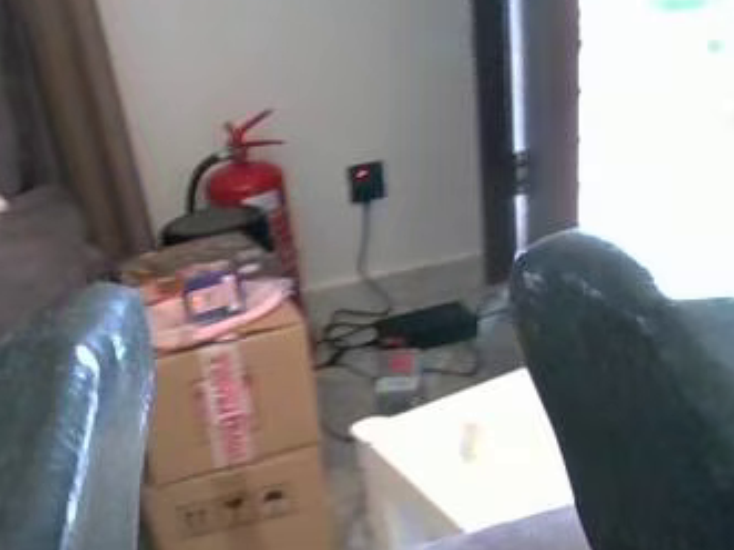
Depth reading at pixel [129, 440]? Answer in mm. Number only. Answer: 74
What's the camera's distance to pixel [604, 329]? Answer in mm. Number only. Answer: 82
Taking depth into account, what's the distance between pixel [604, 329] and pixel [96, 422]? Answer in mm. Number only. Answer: 45
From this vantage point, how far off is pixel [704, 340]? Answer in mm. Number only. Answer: 72
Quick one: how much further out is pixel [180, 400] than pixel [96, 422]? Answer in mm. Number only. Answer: 959
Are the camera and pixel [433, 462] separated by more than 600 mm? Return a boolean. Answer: True
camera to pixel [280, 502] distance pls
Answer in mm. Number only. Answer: 1104
